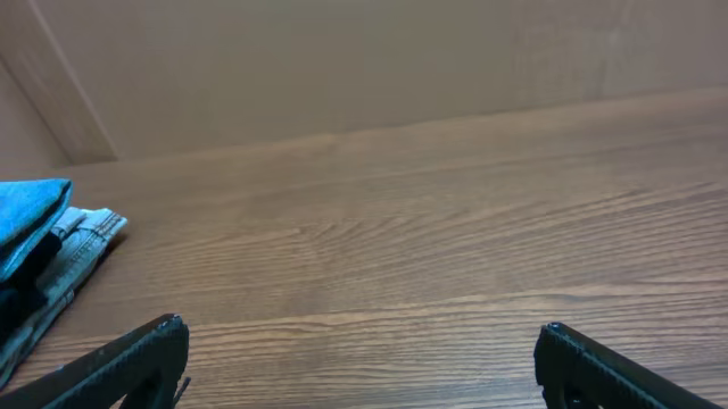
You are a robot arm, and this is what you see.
Question: How far is the blue fabric at pixel 34,199 beyond where the jaws currently end, along the gripper axis? Spell it out.
Answer: two hundred six millimetres

Question: In which direction and by how much should the end effector translate sideways to align with the blue fabric at pixel 34,199? Spell it out.
Answer: left two hundred seventy-eight millimetres

